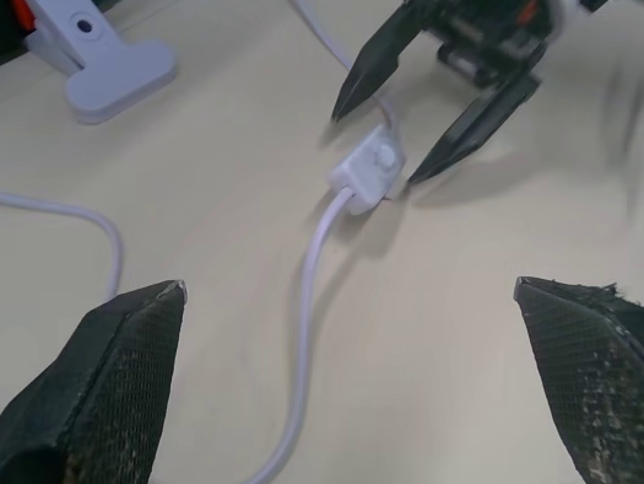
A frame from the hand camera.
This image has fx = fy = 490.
### Find the distance between the spot at pixel (193, 32) and the camera.
A: 0.230 m
B: 0.341 m
C: 0.155 m
B: 0.341 m

### Work out how far the spot at pixel (291, 296) is from the camera's viewpoint.
A: 0.224 m
B: 0.102 m
A: 0.224 m

### Distance from camera: which is greater, the spot at pixel (95, 386) or the spot at pixel (27, 231)?
A: the spot at pixel (27, 231)
B: the spot at pixel (95, 386)
A: the spot at pixel (27, 231)

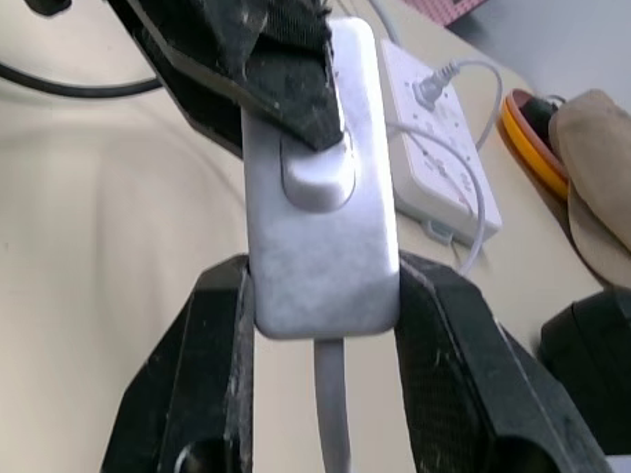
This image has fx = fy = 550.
### Find the distance between the spot at pixel (547, 403) and the camera.
A: 0.064 m
B: 0.036 m
A: 0.064 m

### Work out how far the spot at pixel (325, 99) is from the camera's viewpoint.
A: 0.265 m
B: 0.157 m
C: 0.093 m
C: 0.093 m

### Distance from camera: which is greater, the spot at pixel (342, 53) or the spot at pixel (152, 360)?
A: the spot at pixel (152, 360)
B: the spot at pixel (342, 53)
B: the spot at pixel (342, 53)

